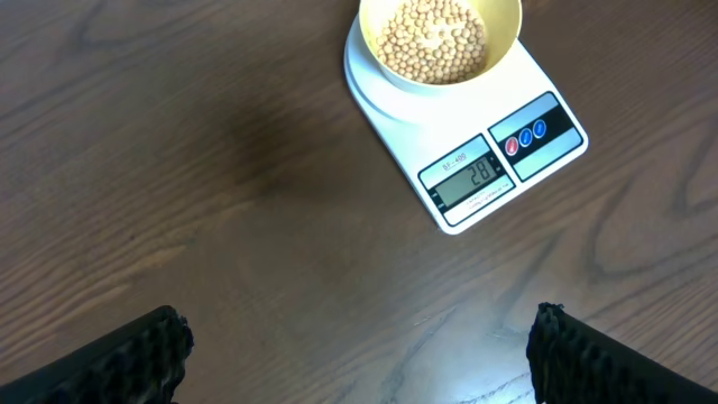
Is the point at (560, 89) in front of the point at (504, 44), as seen from the camera? no
If you stretched a string from the point at (504, 44) straight to the display near (472, 177), how long would it be, in centimeters? ~10.6 cm
In this photo, does the display near (472, 177) lie less than 10 cm from the point the shot was taken from? no
what is distance of the point at (379, 256) to the camera
Report lengths in centimeters. ~31.9 cm
Depth to the point at (660, 277), please. Report lengths in centimeters. ~30.5 cm
How far are the point at (163, 44) and the point at (374, 100) from each other, in centimeters? ~23.3 cm
Give me the depth of the point at (163, 44). Report lengths in centimeters. ~36.8 cm
